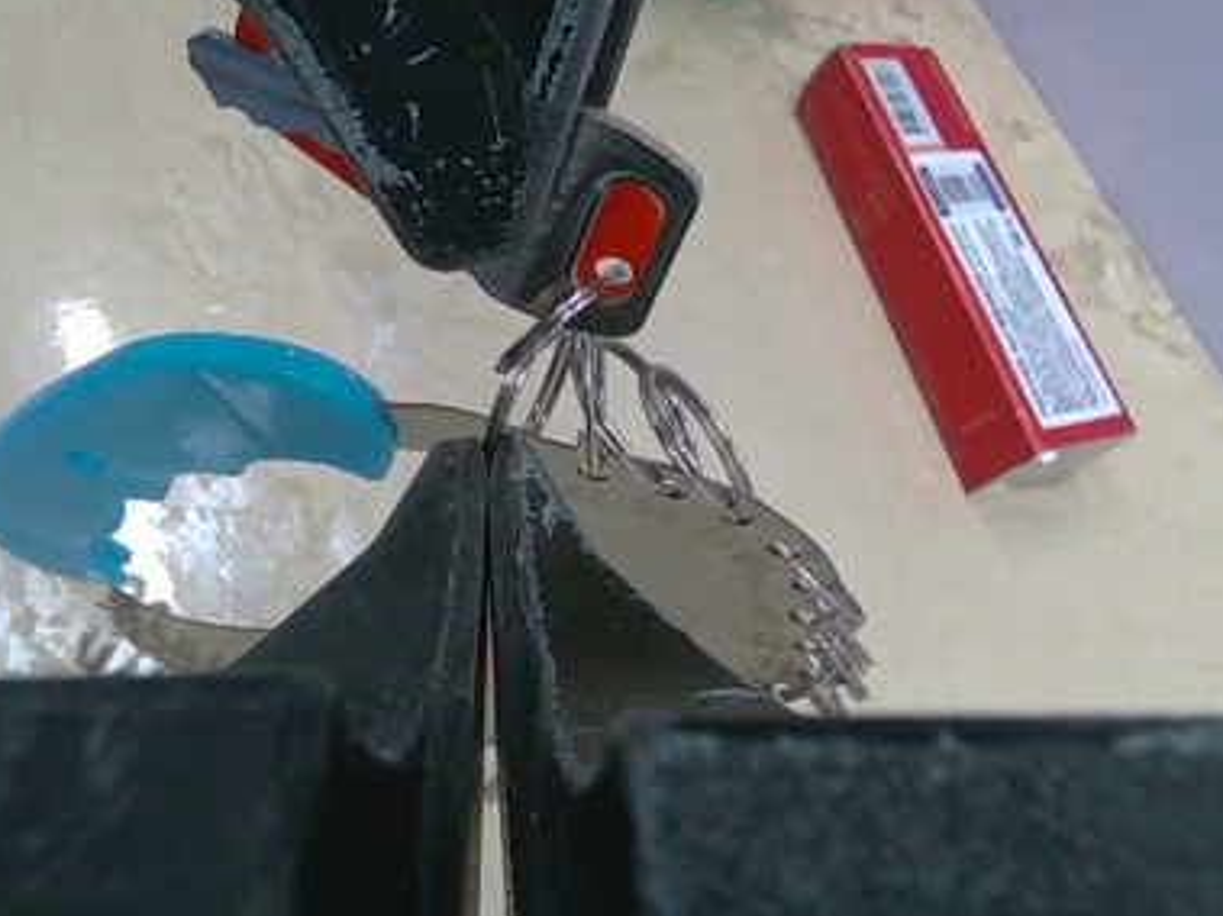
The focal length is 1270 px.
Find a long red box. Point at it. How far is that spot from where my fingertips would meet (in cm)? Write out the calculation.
Where the fingertips would meet: pixel (487, 469), depth ≈ 14.9 cm
Long red box: pixel (1014, 385), depth ≈ 45.4 cm
Forward = object depth - fingertip depth = 45.4 - 14.9 = 30.5 cm
Right of the fingertips ≈ 18.6 cm
Down from the fingertips ≈ 0.7 cm
Straight-line distance = sqrt(forward^2 + right^2 + down^2) = sqrt(30.5^2 + 18.6^2 + 0.7^2) = 35.7 cm
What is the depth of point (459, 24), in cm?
10.6
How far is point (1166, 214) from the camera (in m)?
0.559
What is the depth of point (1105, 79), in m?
0.575
